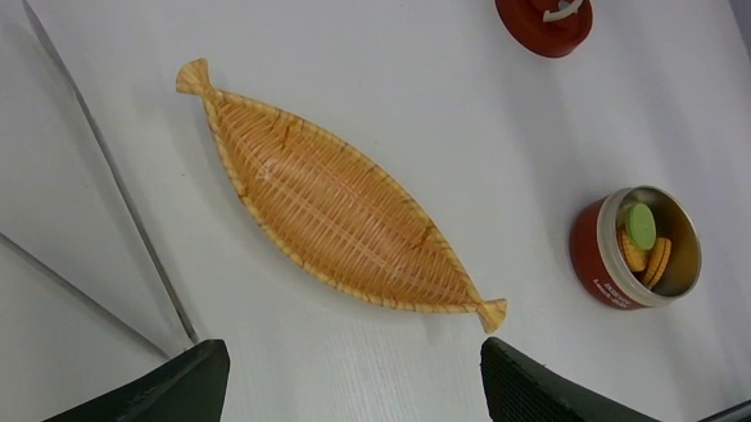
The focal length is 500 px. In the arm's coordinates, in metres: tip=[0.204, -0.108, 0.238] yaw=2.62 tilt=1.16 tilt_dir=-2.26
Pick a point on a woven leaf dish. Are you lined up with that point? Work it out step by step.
Woven leaf dish: at (328, 205)
Where the gripper would land if it went straight down: (241, 390)
Error right in the image ≈ 0.058 m
Error up in the image ≈ 0.145 m
Image right, in the arm's axes = (cos(yaw), sin(yaw)) = (cos(2.62), sin(2.62)) = (-0.867, 0.498)
Image up, in the arm's axes = (-sin(yaw), cos(yaw)) = (-0.498, -0.867)
Move = error right · image right + error up · image up = 0.058 · (-0.867, 0.498) + 0.145 · (-0.498, -0.867) = (-0.122, -0.097) m
Goal = tip + move = (0.204, -0.108) + (-0.122, -0.097) = (0.082, -0.205) m
Distance to move = √((-0.122)² + (-0.097)²) = 0.156 m
Lined up (within 0.02 m)? 0.156 ≥ 0.02, so no
